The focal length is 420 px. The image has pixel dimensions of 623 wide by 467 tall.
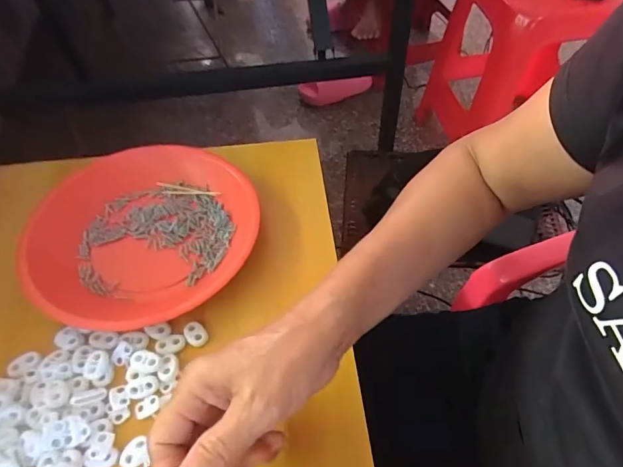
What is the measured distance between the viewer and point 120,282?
399 millimetres

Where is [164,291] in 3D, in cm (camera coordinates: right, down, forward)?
(-12.4, 5.1, 39.2)

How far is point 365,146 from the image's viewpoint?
1247mm

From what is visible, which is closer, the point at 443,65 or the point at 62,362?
the point at 62,362

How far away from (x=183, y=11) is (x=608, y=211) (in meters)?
1.739

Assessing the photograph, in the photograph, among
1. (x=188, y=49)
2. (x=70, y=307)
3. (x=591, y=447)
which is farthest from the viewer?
(x=188, y=49)

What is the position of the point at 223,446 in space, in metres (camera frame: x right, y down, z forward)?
(-0.046, 0.115, 0.236)

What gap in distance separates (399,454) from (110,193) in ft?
1.336

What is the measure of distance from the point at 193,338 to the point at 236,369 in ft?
0.404

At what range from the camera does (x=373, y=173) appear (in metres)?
0.744

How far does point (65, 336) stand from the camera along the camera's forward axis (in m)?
0.367

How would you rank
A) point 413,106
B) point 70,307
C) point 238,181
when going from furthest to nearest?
point 413,106, point 238,181, point 70,307

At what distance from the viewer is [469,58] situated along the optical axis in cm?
113.3

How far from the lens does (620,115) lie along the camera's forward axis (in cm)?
21.0

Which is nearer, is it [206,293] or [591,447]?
[591,447]

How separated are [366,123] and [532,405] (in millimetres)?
1080

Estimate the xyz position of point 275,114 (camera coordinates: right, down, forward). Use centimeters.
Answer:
(-9.9, -35.8, 131.5)

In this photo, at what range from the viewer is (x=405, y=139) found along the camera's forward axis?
124.5 cm

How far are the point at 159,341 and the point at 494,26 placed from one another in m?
0.866

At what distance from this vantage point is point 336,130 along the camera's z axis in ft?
4.217

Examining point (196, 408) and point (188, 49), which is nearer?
point (196, 408)

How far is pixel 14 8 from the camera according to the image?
119.5 centimetres

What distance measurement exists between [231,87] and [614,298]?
0.606 meters
